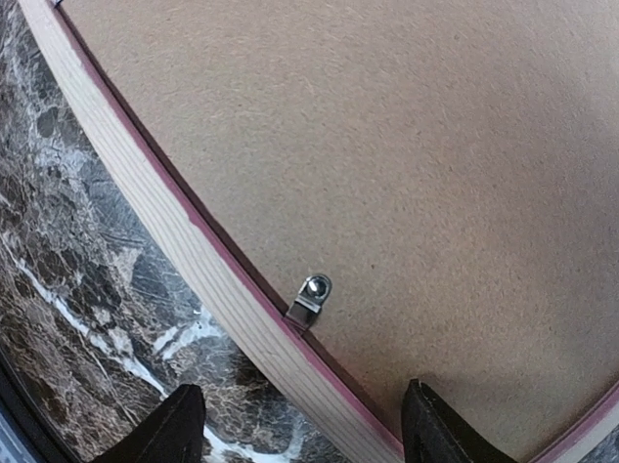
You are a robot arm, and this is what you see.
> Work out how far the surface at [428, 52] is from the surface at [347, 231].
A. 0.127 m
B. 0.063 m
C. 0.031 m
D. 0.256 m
B
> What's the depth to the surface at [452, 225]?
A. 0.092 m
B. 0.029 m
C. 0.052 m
A
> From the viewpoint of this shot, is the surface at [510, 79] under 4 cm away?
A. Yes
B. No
B
